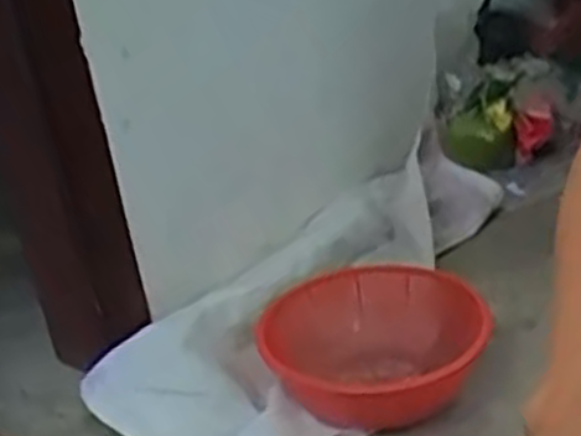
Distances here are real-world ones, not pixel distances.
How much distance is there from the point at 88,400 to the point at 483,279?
809 millimetres

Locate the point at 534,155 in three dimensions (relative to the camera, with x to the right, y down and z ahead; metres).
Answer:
(0.586, -0.150, 2.356)

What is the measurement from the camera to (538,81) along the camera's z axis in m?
2.45

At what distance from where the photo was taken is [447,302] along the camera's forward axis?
1.67 meters

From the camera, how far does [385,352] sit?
168.3 cm

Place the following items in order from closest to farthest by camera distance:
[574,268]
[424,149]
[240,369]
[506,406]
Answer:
[574,268]
[506,406]
[240,369]
[424,149]

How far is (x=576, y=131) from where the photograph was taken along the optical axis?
2420 millimetres

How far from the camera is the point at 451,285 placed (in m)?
1.69

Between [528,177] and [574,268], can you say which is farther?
[528,177]

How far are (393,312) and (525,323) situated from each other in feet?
0.80

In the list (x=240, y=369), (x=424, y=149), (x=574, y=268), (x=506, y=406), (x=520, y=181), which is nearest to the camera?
(x=574, y=268)

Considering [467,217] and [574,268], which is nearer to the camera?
[574,268]

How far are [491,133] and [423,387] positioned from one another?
102.9cm

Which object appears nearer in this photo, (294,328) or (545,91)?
(294,328)

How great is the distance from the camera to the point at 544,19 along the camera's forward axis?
8.393 ft

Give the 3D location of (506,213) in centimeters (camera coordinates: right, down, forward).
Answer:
(48.0, -0.9, 217.8)

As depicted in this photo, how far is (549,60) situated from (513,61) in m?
0.09

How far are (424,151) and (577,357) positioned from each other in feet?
5.90

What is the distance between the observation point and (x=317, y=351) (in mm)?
1688

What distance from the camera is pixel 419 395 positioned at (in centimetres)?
145.4

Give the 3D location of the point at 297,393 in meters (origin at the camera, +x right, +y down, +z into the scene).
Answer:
(0.011, 0.270, 1.496)

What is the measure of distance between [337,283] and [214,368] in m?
0.27

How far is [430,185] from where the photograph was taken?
2.07 metres
